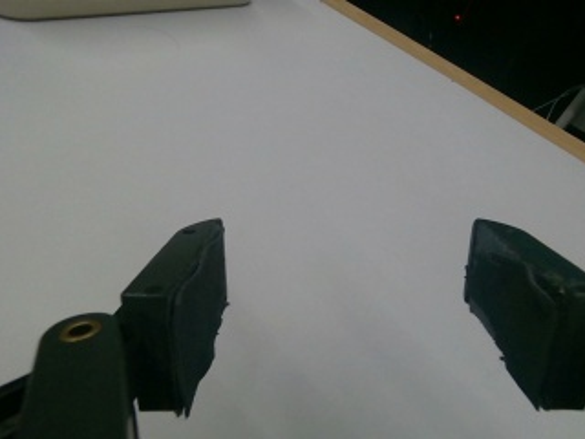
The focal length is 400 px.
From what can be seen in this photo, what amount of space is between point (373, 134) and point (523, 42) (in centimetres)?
149.3

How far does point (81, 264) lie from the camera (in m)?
0.182

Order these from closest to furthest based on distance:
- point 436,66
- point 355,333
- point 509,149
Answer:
1. point 355,333
2. point 509,149
3. point 436,66

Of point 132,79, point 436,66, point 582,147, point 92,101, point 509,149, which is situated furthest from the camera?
point 436,66

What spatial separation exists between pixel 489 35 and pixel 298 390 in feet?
6.112

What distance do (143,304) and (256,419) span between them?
105 mm

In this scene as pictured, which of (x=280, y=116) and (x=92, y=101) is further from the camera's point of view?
(x=280, y=116)

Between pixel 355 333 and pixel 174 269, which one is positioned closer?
pixel 174 269

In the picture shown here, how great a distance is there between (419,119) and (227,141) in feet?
0.566

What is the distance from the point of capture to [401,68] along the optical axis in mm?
403

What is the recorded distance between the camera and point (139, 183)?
0.222 meters

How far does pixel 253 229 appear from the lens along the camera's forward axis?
216 millimetres

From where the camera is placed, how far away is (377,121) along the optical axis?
0.320 meters

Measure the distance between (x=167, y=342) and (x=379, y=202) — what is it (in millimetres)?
202

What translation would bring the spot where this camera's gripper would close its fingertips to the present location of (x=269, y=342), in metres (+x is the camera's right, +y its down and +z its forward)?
(-0.025, 0.047, 0.062)

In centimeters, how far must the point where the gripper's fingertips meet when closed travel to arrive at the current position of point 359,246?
11.4

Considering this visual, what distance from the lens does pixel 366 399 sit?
0.541 feet

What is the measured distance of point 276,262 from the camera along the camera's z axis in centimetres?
20.4

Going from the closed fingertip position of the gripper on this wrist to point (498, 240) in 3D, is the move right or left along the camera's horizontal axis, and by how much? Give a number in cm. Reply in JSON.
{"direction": "right", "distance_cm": 3.1}

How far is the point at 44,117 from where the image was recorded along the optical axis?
24.3 cm

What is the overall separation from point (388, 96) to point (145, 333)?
0.333 metres

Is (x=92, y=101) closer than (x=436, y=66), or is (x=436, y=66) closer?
(x=92, y=101)

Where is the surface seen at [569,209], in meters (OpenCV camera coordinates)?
(0.212, -0.008, 0.292)

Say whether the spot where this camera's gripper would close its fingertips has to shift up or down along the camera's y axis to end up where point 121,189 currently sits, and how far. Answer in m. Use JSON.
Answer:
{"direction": "up", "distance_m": 0.023}

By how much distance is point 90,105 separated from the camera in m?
0.260

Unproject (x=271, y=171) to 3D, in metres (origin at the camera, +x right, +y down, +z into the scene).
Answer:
(-0.013, -0.030, 0.251)

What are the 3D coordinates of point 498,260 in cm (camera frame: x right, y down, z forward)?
(4.6, 0.9, 8.6)
